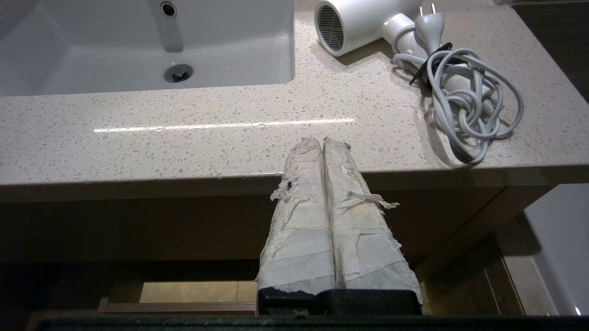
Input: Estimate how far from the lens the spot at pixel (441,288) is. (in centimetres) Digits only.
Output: 71.8
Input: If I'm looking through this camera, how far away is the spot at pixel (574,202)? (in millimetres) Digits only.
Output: 523
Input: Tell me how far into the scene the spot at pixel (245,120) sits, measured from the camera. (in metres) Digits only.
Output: 0.334
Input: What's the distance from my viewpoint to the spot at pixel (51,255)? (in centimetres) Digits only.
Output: 56.9
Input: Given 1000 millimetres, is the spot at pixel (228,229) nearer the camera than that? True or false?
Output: true
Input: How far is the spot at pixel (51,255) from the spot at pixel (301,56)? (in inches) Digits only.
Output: 23.7
